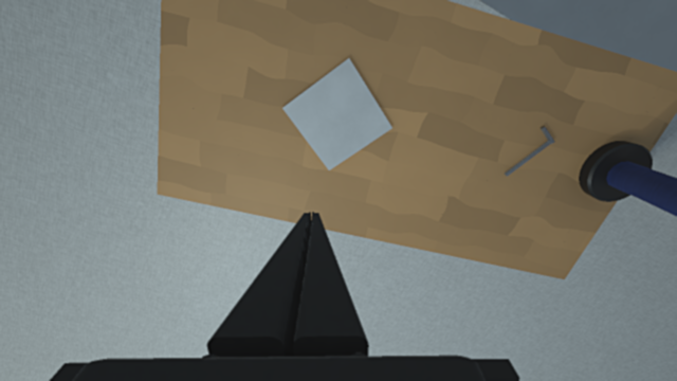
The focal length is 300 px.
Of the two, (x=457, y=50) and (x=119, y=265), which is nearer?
(x=457, y=50)

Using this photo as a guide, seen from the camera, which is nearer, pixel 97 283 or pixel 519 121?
pixel 519 121

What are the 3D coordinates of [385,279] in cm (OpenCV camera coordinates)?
(8.2, 15.6, 52.3)

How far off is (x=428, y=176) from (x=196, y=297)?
449 millimetres

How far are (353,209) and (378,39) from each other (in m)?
0.238

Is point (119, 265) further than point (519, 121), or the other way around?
point (119, 265)

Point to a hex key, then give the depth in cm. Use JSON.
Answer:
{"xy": [534, 152], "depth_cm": 43.2}

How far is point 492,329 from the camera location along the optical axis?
0.574 metres

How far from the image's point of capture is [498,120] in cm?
41.8

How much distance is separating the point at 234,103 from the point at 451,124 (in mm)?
299

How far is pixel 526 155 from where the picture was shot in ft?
1.438

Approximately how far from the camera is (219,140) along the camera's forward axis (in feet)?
1.384

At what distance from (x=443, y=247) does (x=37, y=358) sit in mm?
799

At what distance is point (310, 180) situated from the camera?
448 mm

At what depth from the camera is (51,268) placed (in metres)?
0.501

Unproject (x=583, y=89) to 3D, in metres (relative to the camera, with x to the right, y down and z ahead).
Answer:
(0.330, -0.136, 0.404)

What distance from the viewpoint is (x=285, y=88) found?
1.301ft

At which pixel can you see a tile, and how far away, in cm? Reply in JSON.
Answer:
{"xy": [337, 115], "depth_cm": 40.7}

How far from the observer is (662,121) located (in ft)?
1.386
